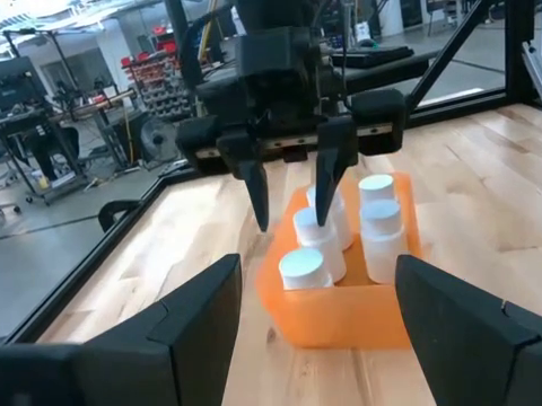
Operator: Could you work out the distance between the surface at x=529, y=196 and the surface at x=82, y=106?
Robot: 397.0 centimetres.
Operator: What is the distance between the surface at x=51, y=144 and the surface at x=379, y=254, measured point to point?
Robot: 414.5 centimetres.
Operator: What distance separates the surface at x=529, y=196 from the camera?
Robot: 40.9 centimetres.
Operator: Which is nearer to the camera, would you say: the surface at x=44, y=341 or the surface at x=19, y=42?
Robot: The surface at x=44, y=341.
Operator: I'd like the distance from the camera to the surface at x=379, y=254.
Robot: 32.4 centimetres.
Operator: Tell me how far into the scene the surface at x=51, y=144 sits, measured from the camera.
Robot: 372.4 centimetres.
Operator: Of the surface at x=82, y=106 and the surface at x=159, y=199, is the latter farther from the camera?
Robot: No.
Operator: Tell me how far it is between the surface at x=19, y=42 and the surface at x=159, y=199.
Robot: 433.9 centimetres.
